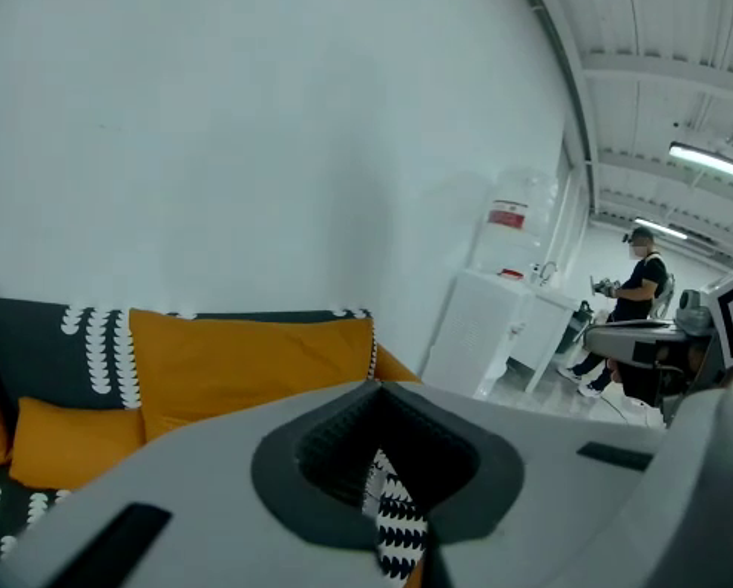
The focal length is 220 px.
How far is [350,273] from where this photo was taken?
0.68 metres

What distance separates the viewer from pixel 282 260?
551 millimetres

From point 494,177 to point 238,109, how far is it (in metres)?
1.07

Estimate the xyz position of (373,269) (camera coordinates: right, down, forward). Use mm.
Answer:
(22, -80, 727)

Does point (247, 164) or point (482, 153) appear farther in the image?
point (482, 153)

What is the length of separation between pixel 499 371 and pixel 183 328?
3.799 ft

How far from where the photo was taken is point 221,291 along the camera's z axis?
49.7cm

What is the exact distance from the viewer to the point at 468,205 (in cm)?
86.8

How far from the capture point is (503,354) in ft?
3.01

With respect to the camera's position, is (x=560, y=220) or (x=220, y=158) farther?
(x=560, y=220)

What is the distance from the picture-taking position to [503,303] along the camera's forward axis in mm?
791

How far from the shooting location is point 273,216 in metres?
0.49

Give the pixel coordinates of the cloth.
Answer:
[398, 524]

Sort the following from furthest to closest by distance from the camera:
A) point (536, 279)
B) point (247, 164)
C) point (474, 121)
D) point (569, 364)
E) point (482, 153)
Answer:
point (569, 364) → point (536, 279) → point (482, 153) → point (474, 121) → point (247, 164)

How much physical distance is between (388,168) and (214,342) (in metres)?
0.62

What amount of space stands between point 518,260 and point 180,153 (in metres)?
1.12

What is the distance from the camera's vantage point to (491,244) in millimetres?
856

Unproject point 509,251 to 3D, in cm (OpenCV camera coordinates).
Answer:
(58.5, -16.5, 80.9)
